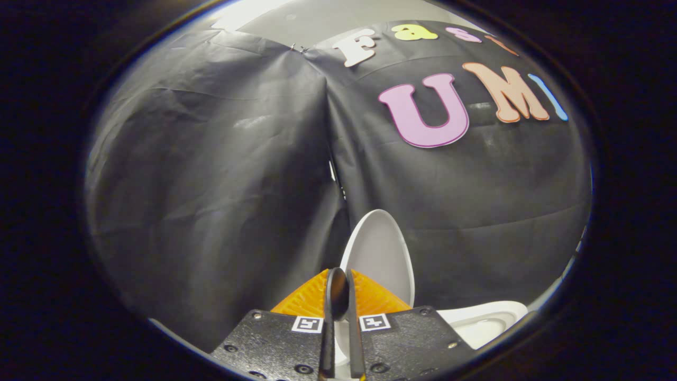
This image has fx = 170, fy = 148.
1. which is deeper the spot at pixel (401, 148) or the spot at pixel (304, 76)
the spot at pixel (304, 76)
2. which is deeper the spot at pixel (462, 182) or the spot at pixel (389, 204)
the spot at pixel (389, 204)
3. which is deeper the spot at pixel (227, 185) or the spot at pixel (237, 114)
the spot at pixel (237, 114)
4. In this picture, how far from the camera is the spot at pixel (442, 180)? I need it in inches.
18.8 in
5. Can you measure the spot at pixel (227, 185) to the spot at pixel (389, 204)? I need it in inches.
19.6 in
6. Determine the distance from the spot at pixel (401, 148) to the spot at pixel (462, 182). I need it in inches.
9.7 in
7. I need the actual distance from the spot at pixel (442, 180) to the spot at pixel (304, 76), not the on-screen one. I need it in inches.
34.3 in
